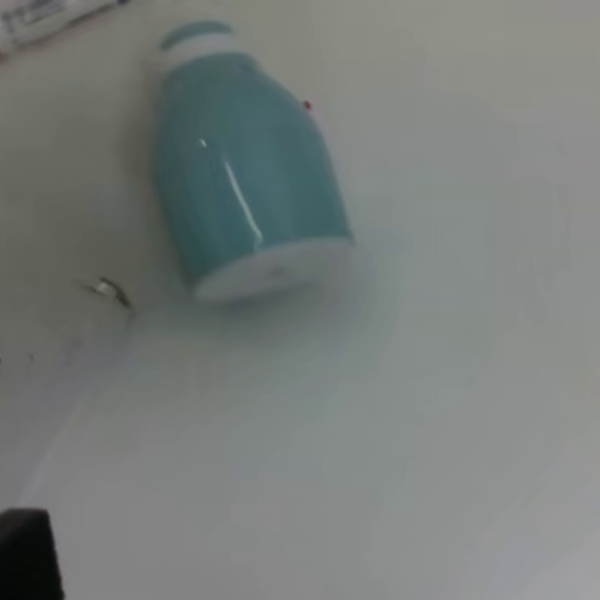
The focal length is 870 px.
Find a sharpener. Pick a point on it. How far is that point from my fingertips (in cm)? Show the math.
Where the fingertips would meet: pixel (434, 561), depth ~ 12.0 cm
Sharpener: pixel (244, 178), depth ~ 28.5 cm
Ahead = object depth - fingertip depth = 28.5 - 12.0 = 16.5 cm
Right of the fingertips ~ -5.9 cm
Down from the fingertips ~ -8.4 cm
Distance = sqrt(ahead**2 + right**2 + down**2) = sqrt(16.5**2 + (-5.9)**2 + (-8.4)**2) = 19.4 cm
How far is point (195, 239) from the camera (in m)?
0.292
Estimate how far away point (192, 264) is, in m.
0.295
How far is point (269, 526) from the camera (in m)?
0.354
